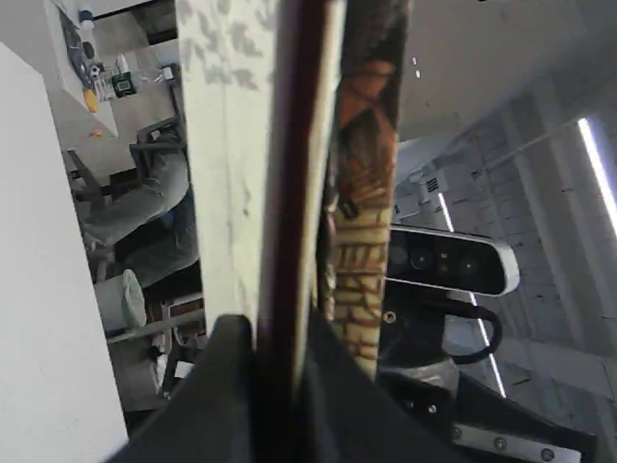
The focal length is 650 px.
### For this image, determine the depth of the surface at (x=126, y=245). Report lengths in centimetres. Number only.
308.4

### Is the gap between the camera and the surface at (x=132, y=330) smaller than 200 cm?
No.

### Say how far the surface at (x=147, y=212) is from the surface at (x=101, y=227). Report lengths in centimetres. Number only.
21.8

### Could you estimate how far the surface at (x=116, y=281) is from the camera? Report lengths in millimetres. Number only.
2716

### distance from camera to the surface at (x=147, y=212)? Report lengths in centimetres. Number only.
290.7

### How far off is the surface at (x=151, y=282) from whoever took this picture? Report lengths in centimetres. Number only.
312.3

